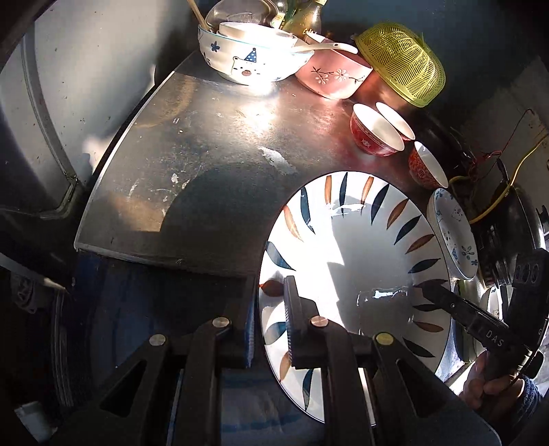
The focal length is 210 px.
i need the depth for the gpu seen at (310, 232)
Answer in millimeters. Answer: not in this picture
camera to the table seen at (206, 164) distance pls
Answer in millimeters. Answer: 200
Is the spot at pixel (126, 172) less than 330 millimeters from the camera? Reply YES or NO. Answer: YES
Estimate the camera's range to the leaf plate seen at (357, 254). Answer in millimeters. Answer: 165
